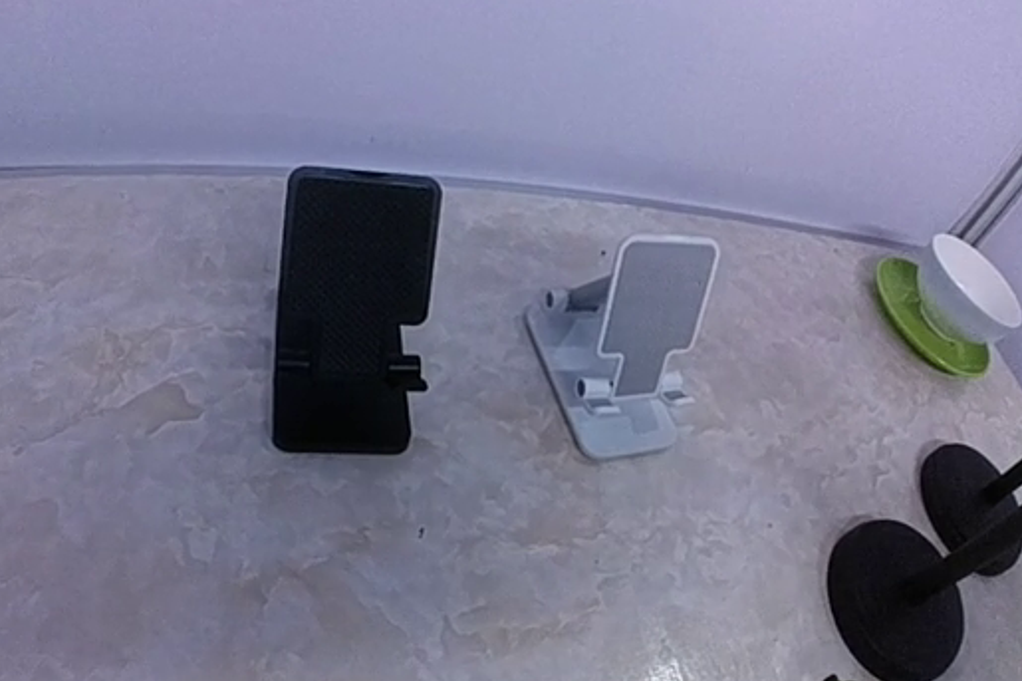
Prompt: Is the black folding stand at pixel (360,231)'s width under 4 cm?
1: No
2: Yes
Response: 1

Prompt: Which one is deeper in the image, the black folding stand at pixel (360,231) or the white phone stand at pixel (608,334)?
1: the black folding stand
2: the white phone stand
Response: 2

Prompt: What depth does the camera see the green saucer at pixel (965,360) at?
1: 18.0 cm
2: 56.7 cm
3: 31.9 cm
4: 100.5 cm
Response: 2

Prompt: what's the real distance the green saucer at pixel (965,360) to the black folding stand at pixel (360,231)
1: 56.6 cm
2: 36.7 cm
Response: 1

